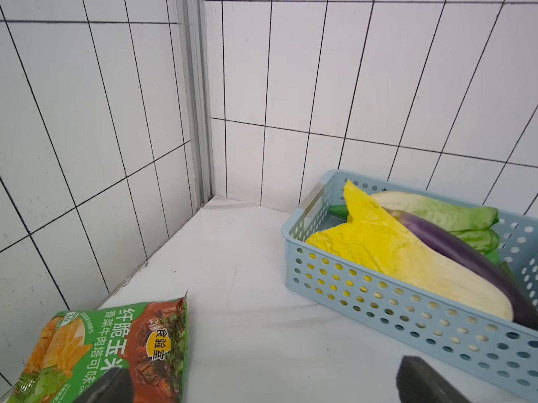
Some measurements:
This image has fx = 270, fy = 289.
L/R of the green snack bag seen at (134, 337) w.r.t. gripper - Left.
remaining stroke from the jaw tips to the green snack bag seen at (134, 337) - 11.3 cm.
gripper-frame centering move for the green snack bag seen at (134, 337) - 10.6 cm to the left / 10.9 cm down.
